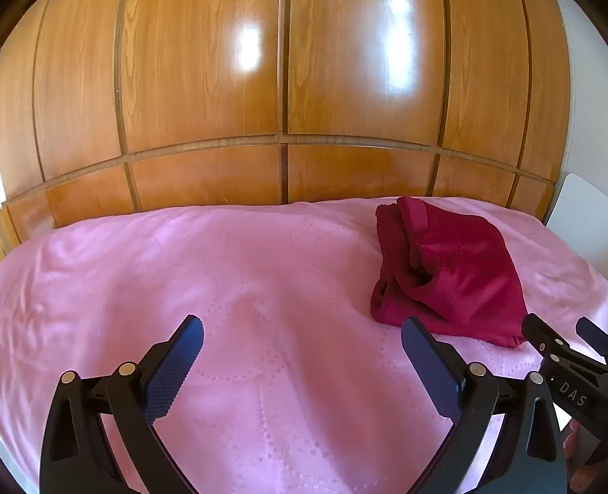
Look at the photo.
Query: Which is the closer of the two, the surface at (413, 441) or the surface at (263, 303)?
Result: The surface at (413, 441)
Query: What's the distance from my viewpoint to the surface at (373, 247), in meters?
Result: ~0.368 m
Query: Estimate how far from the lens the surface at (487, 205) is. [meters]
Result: ~0.574 m
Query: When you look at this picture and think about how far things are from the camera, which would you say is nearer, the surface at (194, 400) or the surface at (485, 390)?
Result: The surface at (485, 390)
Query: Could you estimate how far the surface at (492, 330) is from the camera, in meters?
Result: ~0.199 m
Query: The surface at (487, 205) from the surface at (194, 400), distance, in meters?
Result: ~0.808 m
